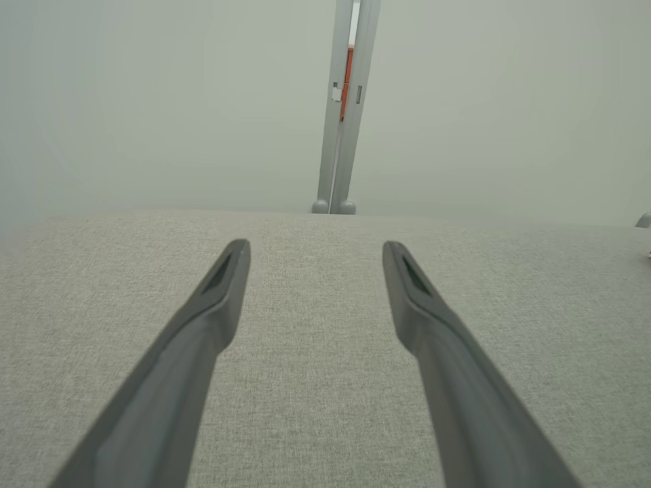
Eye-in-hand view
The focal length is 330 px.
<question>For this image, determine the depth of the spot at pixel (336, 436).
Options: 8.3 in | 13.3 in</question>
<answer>8.3 in</answer>
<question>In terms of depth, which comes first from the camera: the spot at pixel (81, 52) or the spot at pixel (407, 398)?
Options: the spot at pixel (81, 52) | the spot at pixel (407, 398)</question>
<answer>the spot at pixel (407, 398)</answer>
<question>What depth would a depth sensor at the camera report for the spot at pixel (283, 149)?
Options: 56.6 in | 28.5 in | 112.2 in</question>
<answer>28.5 in</answer>
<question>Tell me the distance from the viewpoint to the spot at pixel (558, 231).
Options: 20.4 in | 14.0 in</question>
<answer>20.4 in</answer>
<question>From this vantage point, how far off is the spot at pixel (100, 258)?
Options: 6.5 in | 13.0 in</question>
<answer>13.0 in</answer>
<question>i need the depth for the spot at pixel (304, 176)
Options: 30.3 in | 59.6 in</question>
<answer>30.3 in</answer>
